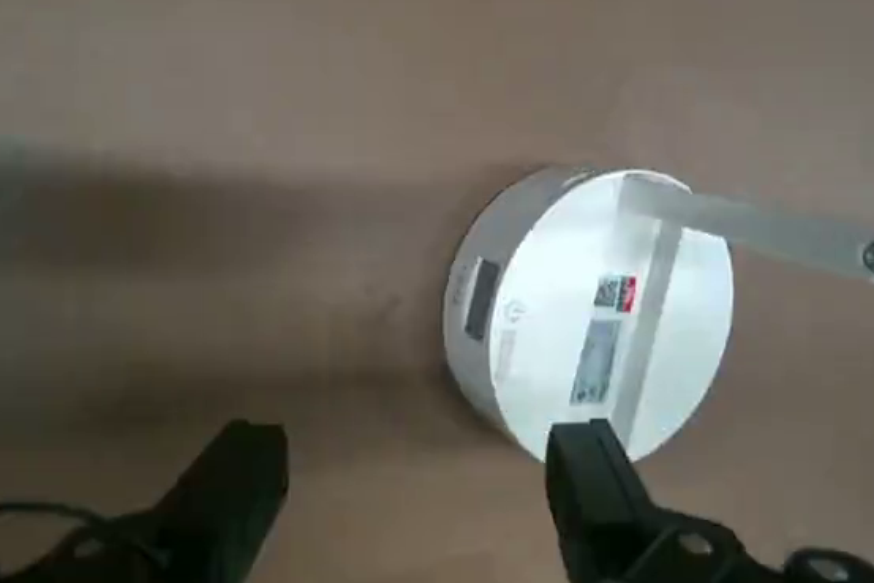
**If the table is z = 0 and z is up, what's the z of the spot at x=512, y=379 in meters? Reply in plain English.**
Its height is 0.036 metres.

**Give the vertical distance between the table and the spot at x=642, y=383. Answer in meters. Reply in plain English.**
It's 0.035 metres up.

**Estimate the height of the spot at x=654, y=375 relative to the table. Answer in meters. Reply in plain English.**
Its height is 0.036 metres.

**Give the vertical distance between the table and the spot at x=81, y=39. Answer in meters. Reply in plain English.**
It's 0.000 metres up.

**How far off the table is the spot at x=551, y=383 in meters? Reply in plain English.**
It's 0.035 metres up.

